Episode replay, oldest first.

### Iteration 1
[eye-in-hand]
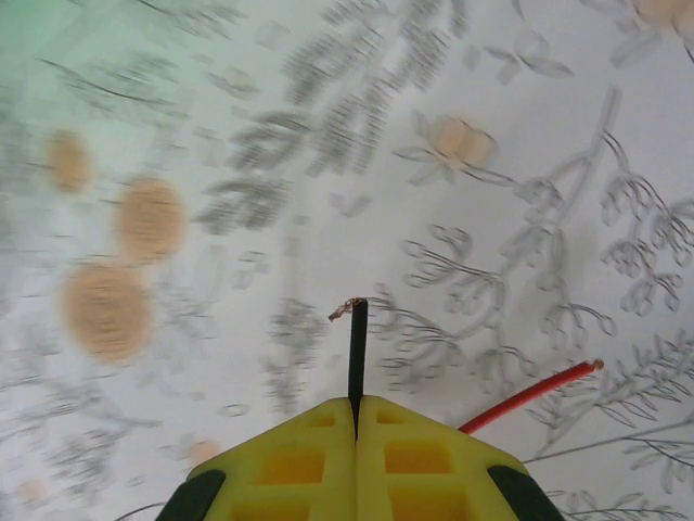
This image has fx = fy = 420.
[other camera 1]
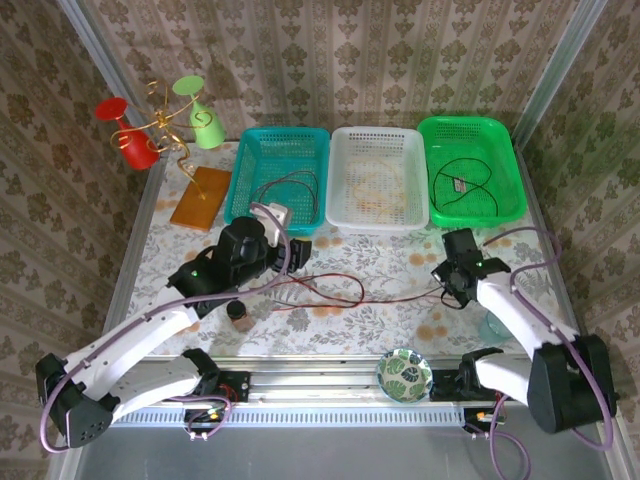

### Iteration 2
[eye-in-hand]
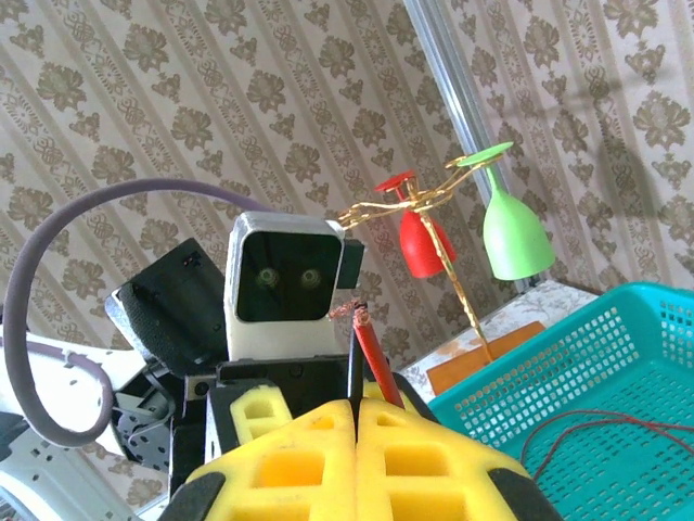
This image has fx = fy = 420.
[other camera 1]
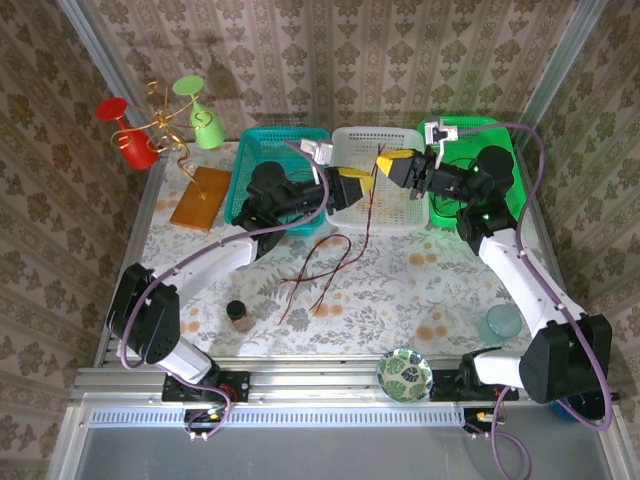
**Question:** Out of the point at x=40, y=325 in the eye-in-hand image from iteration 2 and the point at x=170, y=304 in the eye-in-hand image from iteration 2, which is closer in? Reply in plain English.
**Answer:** the point at x=170, y=304 in the eye-in-hand image from iteration 2

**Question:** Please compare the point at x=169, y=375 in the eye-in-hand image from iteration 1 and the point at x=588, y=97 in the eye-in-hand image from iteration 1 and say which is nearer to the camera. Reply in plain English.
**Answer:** The point at x=588, y=97 in the eye-in-hand image from iteration 1 is closest.

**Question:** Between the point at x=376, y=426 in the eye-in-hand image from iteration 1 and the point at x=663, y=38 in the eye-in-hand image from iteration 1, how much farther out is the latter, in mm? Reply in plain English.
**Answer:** The point at x=663, y=38 in the eye-in-hand image from iteration 1 is 24 millimetres farther back.

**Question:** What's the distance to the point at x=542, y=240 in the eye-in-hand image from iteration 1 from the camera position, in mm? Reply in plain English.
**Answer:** It's 115 millimetres away.

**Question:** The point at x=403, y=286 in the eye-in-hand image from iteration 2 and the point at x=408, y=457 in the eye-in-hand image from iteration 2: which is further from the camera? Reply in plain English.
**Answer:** It would be the point at x=403, y=286 in the eye-in-hand image from iteration 2.

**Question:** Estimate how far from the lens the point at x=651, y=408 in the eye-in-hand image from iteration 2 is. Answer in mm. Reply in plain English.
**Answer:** Close to 498 millimetres.

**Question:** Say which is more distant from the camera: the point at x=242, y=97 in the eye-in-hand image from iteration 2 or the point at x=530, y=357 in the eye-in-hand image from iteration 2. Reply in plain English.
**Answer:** The point at x=242, y=97 in the eye-in-hand image from iteration 2 is deeper.

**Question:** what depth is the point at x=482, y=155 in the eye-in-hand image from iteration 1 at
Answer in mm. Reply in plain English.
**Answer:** Maybe 116 millimetres.

